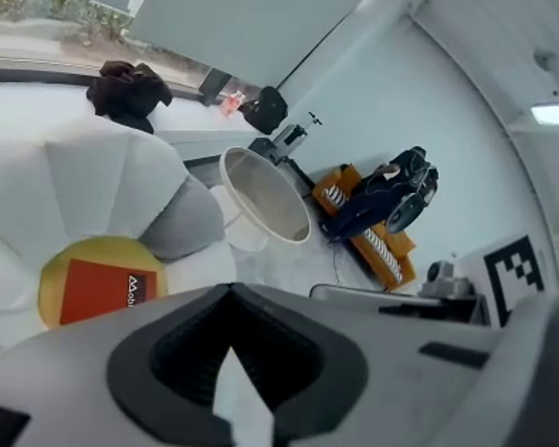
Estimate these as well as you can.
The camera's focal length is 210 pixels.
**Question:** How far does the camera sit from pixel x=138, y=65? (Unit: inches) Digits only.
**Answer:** 22.6

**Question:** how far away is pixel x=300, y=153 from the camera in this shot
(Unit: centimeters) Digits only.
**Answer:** 306.8

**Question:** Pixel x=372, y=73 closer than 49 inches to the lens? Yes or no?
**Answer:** no

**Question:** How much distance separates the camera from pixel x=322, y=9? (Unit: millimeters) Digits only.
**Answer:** 1132

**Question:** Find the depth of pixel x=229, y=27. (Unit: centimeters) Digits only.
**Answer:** 74.7

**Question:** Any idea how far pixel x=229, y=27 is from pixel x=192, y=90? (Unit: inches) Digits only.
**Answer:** 20.6

